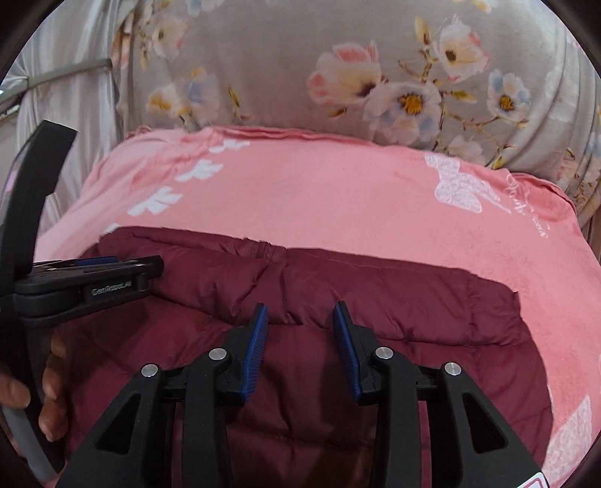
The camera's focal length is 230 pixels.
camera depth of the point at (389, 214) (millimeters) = 340
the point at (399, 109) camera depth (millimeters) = 482
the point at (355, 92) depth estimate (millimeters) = 465
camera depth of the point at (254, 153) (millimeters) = 551
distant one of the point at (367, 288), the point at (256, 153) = point at (256, 153)
